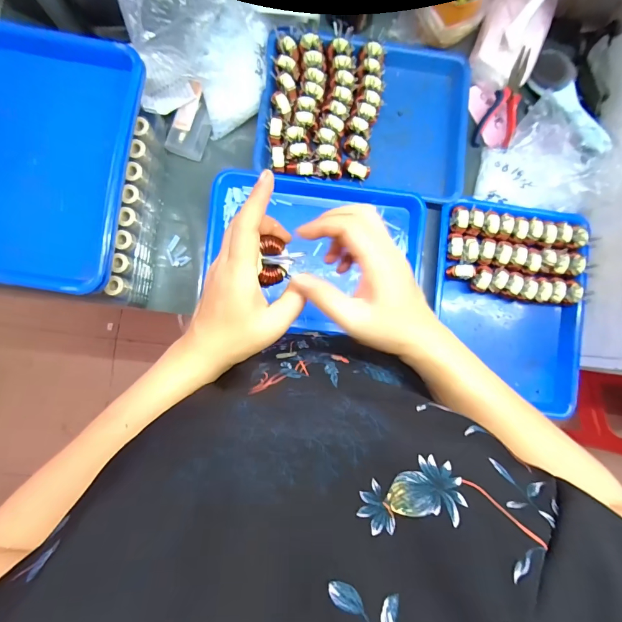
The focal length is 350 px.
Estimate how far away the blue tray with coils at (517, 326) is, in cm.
57.3
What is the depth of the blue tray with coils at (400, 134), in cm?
56.6
